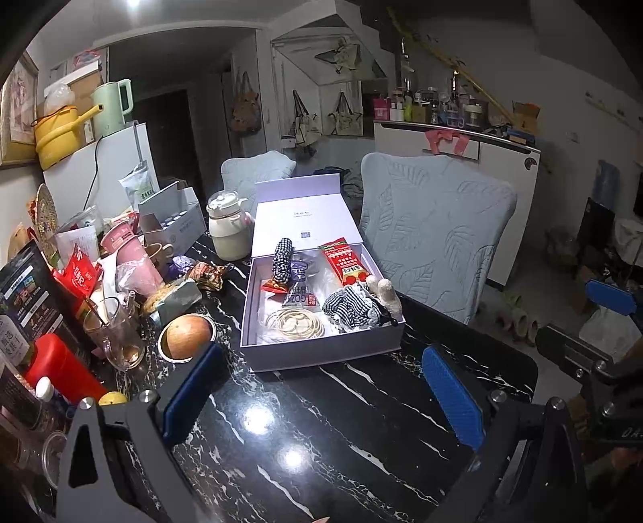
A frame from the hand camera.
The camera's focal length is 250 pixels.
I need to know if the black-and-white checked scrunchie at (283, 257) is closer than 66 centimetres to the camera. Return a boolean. True
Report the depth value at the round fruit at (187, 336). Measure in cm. 29.3 centimetres.
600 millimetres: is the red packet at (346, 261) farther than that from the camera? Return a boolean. False
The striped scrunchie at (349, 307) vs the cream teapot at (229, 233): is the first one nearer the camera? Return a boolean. True
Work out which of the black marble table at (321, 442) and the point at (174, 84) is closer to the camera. The black marble table at (321, 442) sits closer.
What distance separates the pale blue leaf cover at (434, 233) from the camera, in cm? The pale blue leaf cover at (434, 233) sits about 58.8 centimetres away.
